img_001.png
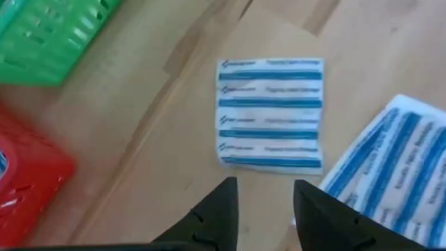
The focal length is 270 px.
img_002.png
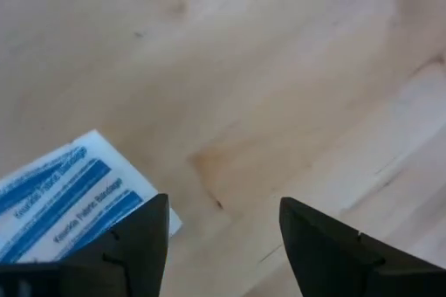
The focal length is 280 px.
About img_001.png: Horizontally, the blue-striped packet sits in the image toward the right.
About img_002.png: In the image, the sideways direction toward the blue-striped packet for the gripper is left.
